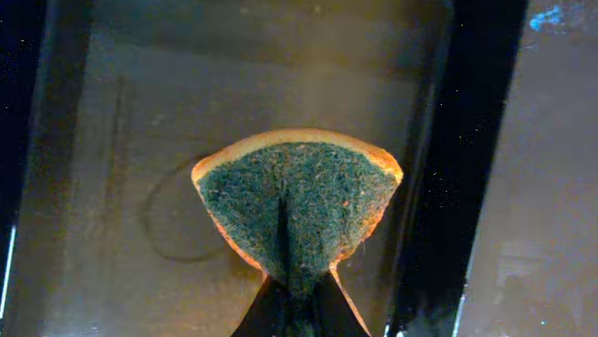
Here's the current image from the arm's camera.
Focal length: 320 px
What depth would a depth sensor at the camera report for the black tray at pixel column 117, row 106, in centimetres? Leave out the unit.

13.5

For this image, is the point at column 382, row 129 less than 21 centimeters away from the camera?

Yes

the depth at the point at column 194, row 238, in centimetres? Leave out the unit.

14.1

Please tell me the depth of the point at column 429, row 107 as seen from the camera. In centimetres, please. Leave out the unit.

14.0

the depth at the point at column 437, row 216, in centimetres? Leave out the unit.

14.2

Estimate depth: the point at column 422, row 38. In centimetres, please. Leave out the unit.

13.8

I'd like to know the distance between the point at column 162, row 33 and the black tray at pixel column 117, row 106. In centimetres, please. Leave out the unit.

3.6

